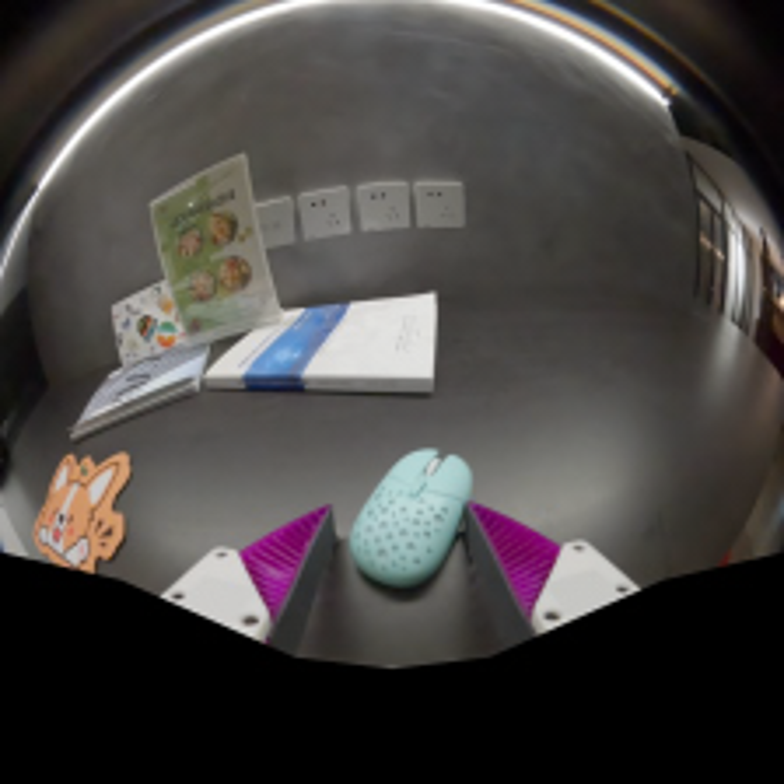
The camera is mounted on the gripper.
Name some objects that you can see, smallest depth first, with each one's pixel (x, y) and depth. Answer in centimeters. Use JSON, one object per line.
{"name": "mint green computer mouse", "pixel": [404, 533], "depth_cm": 14.2}
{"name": "white book", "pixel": [369, 344], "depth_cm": 37.4}
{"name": "white wall socket", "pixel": [274, 215], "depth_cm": 44.7}
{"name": "white wall socket", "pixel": [327, 211], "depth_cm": 45.8}
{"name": "white wall socket", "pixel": [386, 204], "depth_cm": 46.1}
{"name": "white wall socket", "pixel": [439, 204], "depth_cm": 46.7}
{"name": "white patterned card", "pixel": [148, 323], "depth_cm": 47.6}

